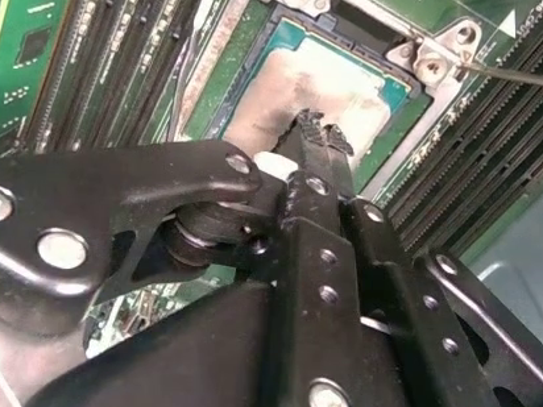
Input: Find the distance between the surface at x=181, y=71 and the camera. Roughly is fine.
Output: Roughly 16 cm from the viewpoint.
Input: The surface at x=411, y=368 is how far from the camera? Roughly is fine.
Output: Approximately 8 cm.
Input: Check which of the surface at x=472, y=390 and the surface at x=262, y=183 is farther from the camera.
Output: I think the surface at x=262, y=183.
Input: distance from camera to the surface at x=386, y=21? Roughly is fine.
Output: Depth: 14 cm.
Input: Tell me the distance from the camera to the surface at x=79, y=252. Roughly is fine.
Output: The depth is 7 cm.
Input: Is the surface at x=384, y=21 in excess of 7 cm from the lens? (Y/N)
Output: Y.
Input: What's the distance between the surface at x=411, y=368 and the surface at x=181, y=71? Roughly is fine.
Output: They're about 11 cm apart.
